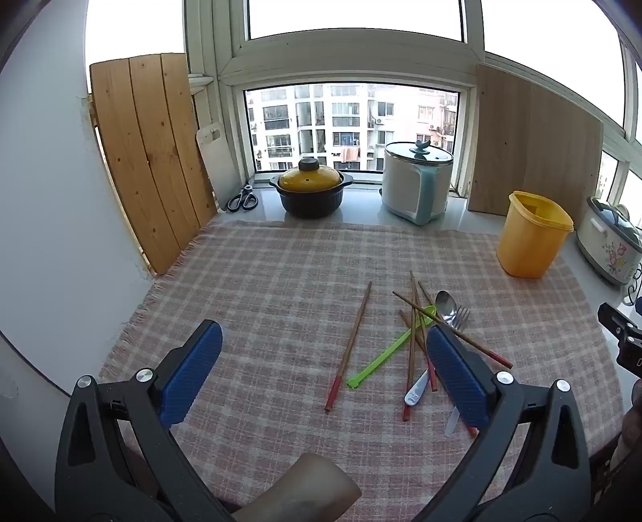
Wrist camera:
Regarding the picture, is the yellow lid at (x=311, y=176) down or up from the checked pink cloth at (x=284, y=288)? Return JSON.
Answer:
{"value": "up"}
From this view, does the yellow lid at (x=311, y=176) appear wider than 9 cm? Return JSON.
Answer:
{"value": true}
